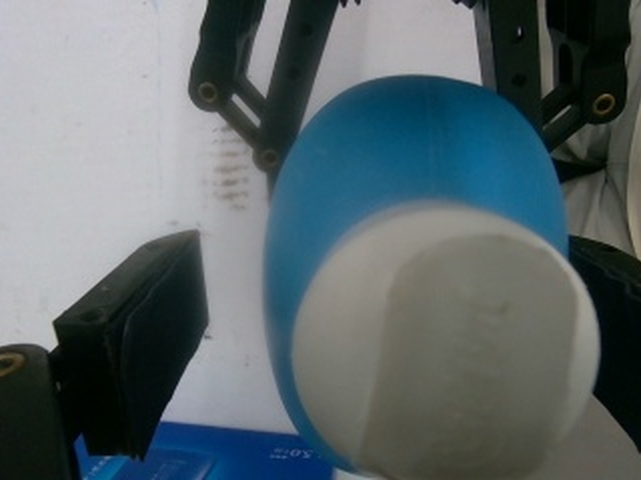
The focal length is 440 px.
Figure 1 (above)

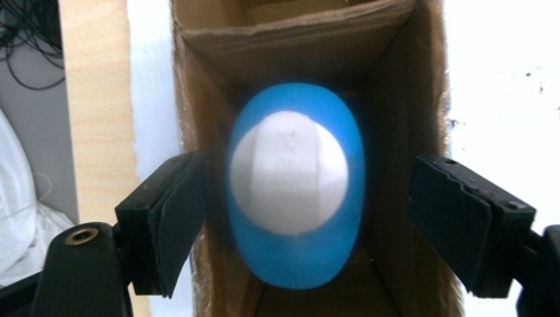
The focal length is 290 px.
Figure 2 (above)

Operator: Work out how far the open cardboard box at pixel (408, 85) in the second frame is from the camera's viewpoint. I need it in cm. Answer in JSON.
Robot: {"result_cm": 12.5}
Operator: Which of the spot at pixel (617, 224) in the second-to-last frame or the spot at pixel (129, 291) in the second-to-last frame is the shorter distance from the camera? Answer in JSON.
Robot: {"result": "spot at pixel (129, 291) in the second-to-last frame"}
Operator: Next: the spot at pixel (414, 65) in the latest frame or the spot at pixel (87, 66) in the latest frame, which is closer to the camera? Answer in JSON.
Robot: {"result": "spot at pixel (414, 65) in the latest frame"}
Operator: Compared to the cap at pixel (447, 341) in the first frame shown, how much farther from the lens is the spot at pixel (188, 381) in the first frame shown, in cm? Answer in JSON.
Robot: {"result_cm": 31.9}
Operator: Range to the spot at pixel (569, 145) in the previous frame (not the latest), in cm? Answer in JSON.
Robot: {"result_cm": 48.6}
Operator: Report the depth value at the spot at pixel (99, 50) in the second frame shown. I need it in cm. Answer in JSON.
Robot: {"result_cm": 31.1}
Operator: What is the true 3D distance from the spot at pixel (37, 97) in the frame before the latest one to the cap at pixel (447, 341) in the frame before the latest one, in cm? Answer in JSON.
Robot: {"result_cm": 43.0}
